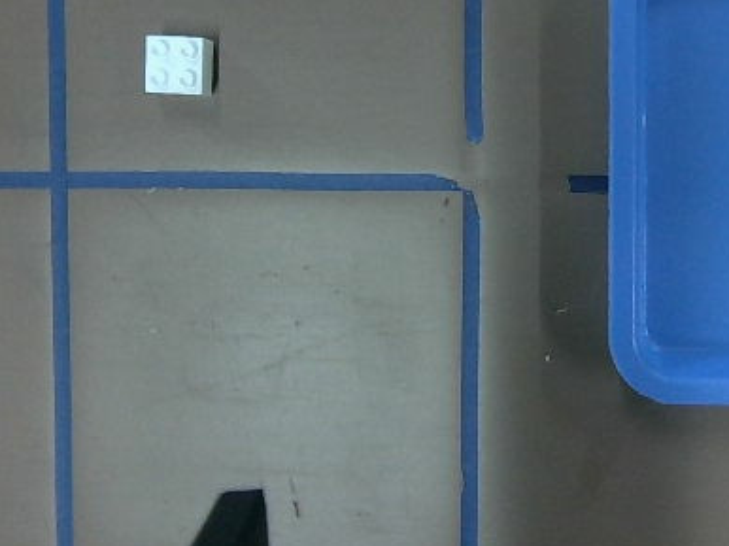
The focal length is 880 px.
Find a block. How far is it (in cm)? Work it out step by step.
Pixel: (178, 61)
Edge pixels: (146, 63), (212, 67)
Span in pixels = sqrt((212 - 146)^2 + (67 - 63)^2) = 66 px
Real span: about 3.6 cm
Depth = focal length * real span / span in pixels = 880 * 3.6 / 66 = 48.0 cm
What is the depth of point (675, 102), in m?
0.502
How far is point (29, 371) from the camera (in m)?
0.519
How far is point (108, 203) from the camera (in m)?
0.513
